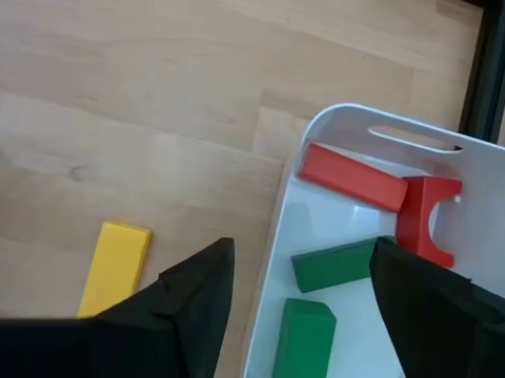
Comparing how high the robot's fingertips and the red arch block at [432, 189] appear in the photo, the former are lower.
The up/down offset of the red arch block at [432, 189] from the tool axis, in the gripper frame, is 25 millimeters down.
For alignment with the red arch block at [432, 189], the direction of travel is right.
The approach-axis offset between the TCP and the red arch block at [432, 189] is 119 millimeters.
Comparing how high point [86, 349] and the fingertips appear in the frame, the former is lower.
